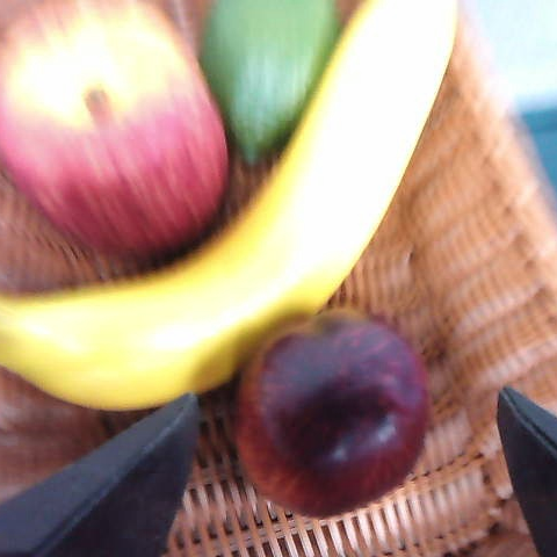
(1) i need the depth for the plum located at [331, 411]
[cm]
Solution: 14
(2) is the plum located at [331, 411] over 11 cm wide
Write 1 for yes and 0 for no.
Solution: 0
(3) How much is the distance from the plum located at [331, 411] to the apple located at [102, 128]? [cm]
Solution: 11
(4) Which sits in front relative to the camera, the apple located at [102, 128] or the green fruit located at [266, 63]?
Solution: apple
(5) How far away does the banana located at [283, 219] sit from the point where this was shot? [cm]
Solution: 18
